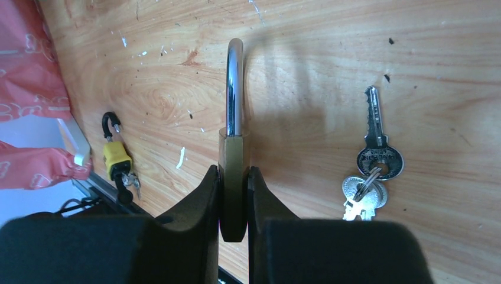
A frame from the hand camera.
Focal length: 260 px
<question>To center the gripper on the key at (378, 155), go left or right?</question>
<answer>Hmm, right.</answer>
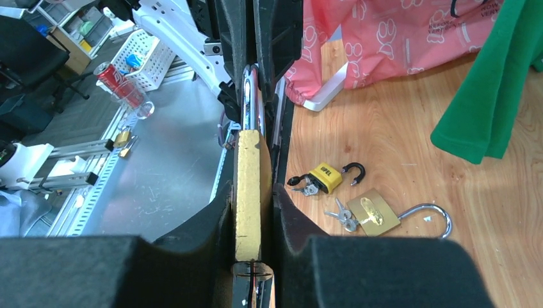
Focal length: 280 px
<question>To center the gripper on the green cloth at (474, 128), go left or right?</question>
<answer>Hmm, right.</answer>
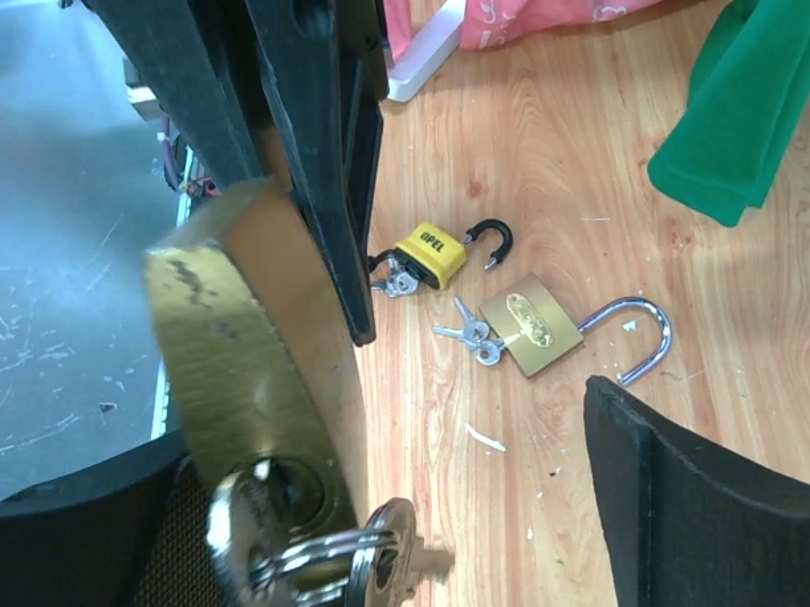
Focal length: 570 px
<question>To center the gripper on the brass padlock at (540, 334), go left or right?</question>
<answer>Hmm, right.</answer>
